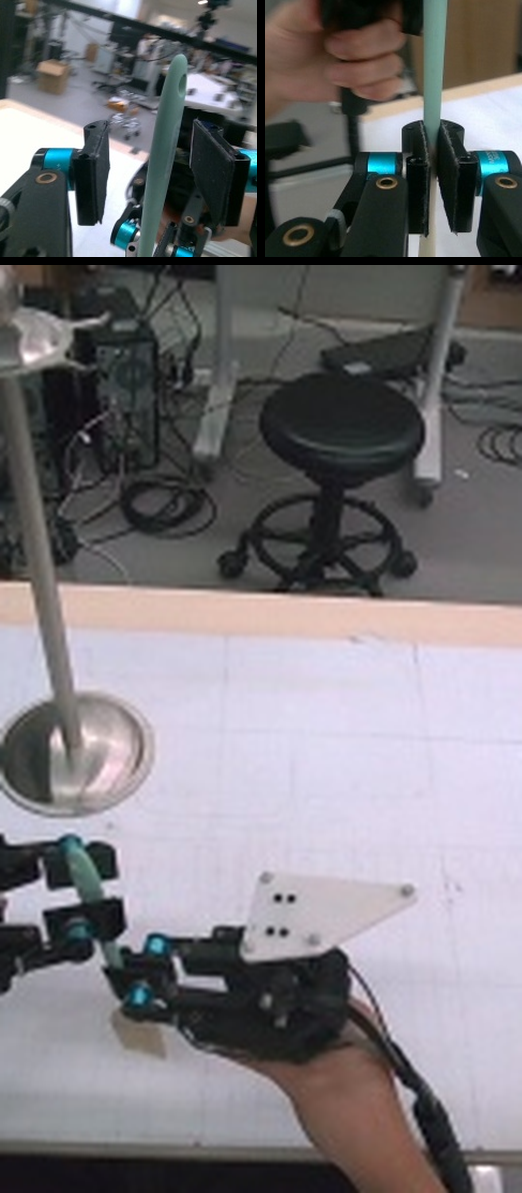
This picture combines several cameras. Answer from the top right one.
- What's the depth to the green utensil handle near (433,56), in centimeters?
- 8.6 centimeters.
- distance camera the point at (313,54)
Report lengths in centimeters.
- 21.4 centimeters.
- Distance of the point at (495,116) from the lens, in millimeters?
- 415 millimeters.
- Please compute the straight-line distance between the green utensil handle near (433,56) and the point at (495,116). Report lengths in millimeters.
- 364 millimeters.
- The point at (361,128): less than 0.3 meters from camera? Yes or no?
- No.
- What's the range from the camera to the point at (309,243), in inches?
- 2.1 inches.
